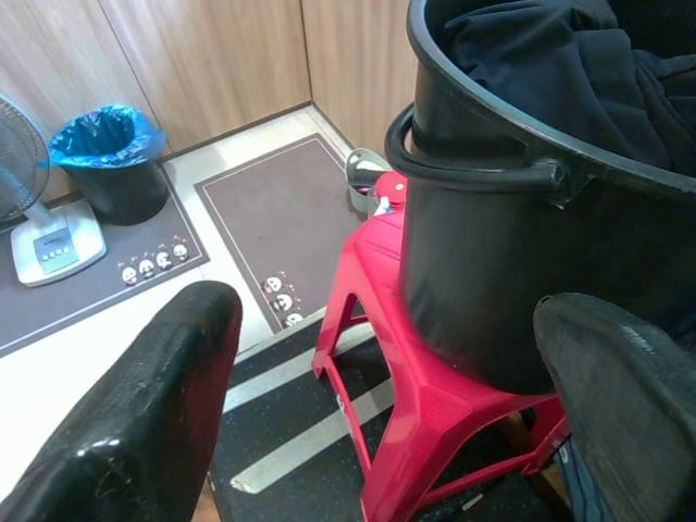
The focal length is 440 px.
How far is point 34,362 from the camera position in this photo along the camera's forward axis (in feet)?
3.344

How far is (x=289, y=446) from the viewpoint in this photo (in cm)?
79.9

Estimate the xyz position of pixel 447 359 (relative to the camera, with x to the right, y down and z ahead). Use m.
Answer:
(0.092, 0.094, 0.419)

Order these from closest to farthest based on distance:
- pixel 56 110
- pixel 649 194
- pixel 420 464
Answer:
pixel 649 194 < pixel 420 464 < pixel 56 110

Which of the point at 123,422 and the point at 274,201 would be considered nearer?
the point at 123,422

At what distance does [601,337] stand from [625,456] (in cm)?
1.9

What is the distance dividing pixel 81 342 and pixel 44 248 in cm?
30.1

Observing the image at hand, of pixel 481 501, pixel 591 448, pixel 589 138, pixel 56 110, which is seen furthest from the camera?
pixel 56 110

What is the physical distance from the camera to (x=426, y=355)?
442mm

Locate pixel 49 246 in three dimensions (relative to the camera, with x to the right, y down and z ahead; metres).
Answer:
(-0.808, -0.042, 1.152)

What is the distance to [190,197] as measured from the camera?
1.290 metres

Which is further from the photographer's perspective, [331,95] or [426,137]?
[331,95]

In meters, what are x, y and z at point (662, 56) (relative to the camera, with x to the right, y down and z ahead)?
(0.258, -0.171, 0.356)

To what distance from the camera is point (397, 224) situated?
0.542 metres

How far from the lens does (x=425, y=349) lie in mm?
446

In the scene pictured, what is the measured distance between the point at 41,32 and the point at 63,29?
0.146 ft

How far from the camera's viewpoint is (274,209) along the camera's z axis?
1.253 meters

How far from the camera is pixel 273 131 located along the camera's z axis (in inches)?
55.59

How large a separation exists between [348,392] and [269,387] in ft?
0.523

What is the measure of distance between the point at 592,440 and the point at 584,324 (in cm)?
2.1

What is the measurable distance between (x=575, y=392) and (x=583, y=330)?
0.042ft

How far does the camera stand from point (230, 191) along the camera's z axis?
4.238ft
